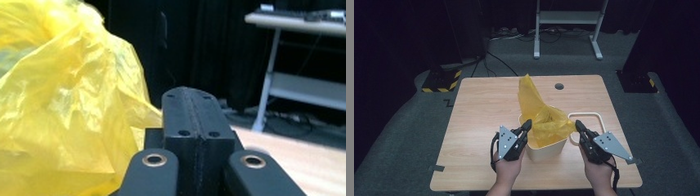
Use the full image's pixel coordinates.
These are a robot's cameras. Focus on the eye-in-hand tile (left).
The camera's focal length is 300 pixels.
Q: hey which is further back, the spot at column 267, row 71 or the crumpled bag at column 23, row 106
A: The spot at column 267, row 71 is the farther one.
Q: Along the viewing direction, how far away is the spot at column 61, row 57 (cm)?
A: 14.0 centimeters, roughly.
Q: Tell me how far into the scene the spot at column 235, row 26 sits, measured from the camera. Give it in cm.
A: It's about 202.8 centimeters away.
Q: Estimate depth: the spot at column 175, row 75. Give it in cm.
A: Estimated at 206.8 centimeters.
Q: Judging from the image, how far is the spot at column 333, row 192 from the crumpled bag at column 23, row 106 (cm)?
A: Best guess: 44.3 centimeters.
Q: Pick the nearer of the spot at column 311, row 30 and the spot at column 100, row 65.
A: That's the spot at column 100, row 65.
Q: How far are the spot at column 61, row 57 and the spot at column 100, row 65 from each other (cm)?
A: It comes to 2.2 centimeters.
